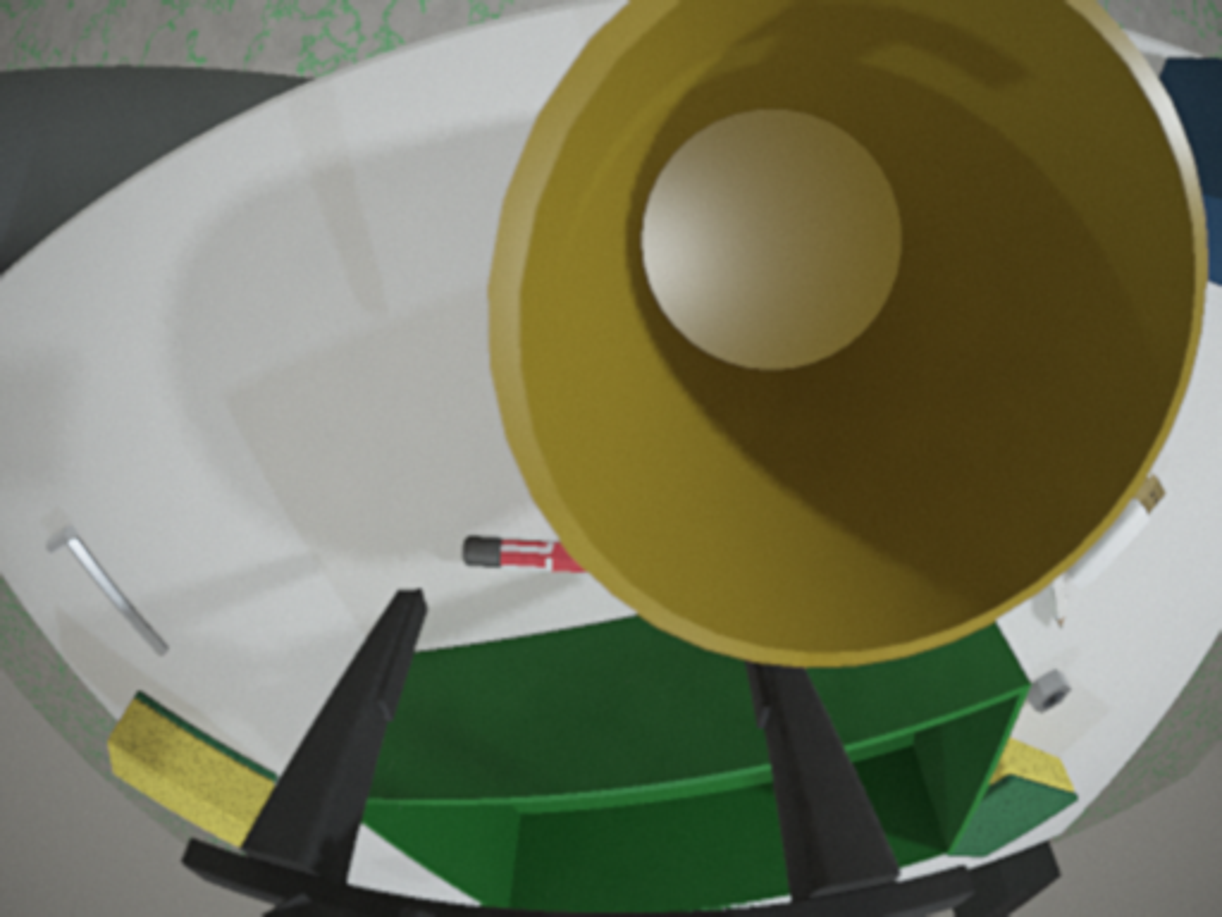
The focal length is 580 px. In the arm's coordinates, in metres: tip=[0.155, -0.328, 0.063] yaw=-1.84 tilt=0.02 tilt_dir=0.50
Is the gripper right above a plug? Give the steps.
Plug: pixel (1118, 533)
Spot straight below the gripper: (586, 514)
Offset right in the image ≈ 0.185 m
Offset up in the image ≈ -0.010 m
Image right, in the arm's axes = (cos(yaw), sin(yaw)) = (cos(-1.84), sin(-1.84)) = (-0.266, -0.964)
Image up, in the arm's axes = (-sin(yaw), cos(yaw)) = (0.964, -0.266)
Move = offset right × image right + offset up × image up = 0.185 × (-0.266, -0.964) + (-0.010) × (0.964, -0.266) = (-0.059, -0.176) m
Goal = tip + move = (0.155, -0.328) + (-0.059, -0.176) = (0.096, -0.504) m
Length of the move = √((-0.059)² + (-0.176)²) = 0.186 m
Lined up (within 0.02 m)? 0.186 ≥ 0.02, so no
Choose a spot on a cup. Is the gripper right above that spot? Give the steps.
Cup: pixel (843, 311)
Spot straight below the gripper: (586, 514)
Offset right in the image ≈ 0.060 m
Offset up in the image ≈ 0.057 m
Image right, in the arm's axes = (cos(yaw), sin(yaw)) = (cos(-1.84), sin(-1.84)) = (-0.266, -0.964)
Image up, in the arm's axes = (-sin(yaw), cos(yaw)) = (0.964, -0.266)
Move = offset right × image right + offset up × image up = 0.060 × (-0.266, -0.964) + 0.057 × (0.964, -0.266) = (0.039, -0.073) m
Goal = tip + move = (0.155, -0.328) + (0.039, -0.073) = (0.194, -0.401) m
Length of the move = √(0.039² + (-0.073)²) = 0.083 m
Lined up (within 0.02 m)? 0.083 ≥ 0.02, so no
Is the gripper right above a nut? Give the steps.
Nut: pixel (1044, 688)
Spot straight below the gripper: (586, 514)
Offset right in the image ≈ 0.198 m
Offset up in the image ≈ -0.099 m
Image right, in the arm's axes = (cos(yaw), sin(yaw)) = (cos(-1.84), sin(-1.84)) = (-0.266, -0.964)
Image up, in the arm's axes = (-sin(yaw), cos(yaw)) = (0.964, -0.266)
Move = offset right × image right + offset up × image up = 0.198 × (-0.266, -0.964) + (-0.099) × (0.964, -0.266) = (-0.148, -0.165) m
Goal = tip + move = (0.155, -0.328) + (-0.148, -0.165) = (0.007, -0.493) m
Length of the move = √((-0.148)² + (-0.165)²) = 0.222 m
Lined up (within 0.02 m)? 0.222 ≥ 0.02, so no
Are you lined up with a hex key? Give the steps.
Hex key: pixel (108, 586)
Spot straight below the gripper: (586, 514)
Offset right in the image ≈ -0.211 m
Offset up in the image ≈ -0.043 m
Image right, in the arm's axes = (cos(yaw), sin(yaw)) = (cos(-1.84), sin(-1.84)) = (-0.266, -0.964)
Image up, in the arm's axes = (-sin(yaw), cos(yaw)) = (0.964, -0.266)
Move = offset right × image right + offset up × image up = -0.211 × (-0.266, -0.964) + (-0.043) × (0.964, -0.266) = (0.015, 0.215) m
Goal = tip + move = (0.155, -0.328) + (0.015, 0.215) = (0.170, -0.113) m
Length of the move = √(0.015² + 0.215²) = 0.216 m
Lined up (within 0.02 m)? 0.216 ≥ 0.02, so no
